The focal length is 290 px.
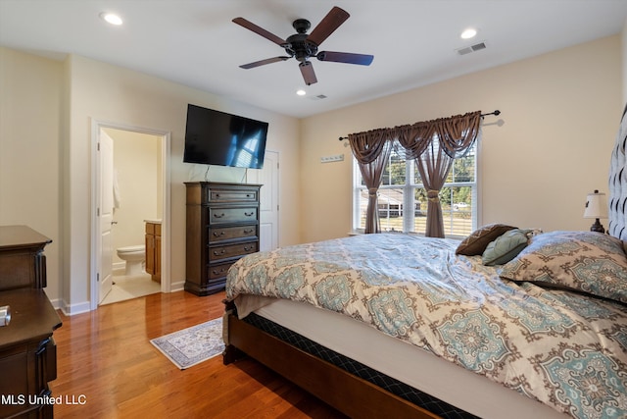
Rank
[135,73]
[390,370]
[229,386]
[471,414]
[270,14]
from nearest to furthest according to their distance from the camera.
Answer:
[471,414] → [390,370] → [229,386] → [270,14] → [135,73]

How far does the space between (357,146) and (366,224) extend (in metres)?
1.21

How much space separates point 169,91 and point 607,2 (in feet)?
14.7

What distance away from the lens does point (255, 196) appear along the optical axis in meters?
4.27

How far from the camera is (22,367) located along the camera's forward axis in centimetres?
80

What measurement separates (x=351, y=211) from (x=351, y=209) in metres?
0.03

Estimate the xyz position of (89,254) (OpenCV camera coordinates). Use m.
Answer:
(-2.51, 0.51, 3.20)

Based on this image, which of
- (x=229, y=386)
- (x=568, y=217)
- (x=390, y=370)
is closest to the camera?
(x=390, y=370)

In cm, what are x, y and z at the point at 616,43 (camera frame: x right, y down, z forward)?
(282, -154, 266)

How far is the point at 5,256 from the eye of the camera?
1.14m

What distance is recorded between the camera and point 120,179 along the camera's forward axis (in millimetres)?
4945

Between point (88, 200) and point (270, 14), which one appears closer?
point (270, 14)

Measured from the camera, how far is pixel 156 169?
5.37m

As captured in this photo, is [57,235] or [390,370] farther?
[57,235]

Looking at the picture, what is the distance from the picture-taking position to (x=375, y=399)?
1.33 metres

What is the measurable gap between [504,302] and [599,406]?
40 centimetres

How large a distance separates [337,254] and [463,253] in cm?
98

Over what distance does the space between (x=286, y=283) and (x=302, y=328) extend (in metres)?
0.28

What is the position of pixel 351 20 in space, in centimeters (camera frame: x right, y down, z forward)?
(33, -163, 246)

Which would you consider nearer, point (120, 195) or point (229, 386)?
point (229, 386)

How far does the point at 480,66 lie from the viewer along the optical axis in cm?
329

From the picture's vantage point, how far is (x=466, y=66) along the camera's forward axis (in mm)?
3293

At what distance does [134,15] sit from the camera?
2.39 meters
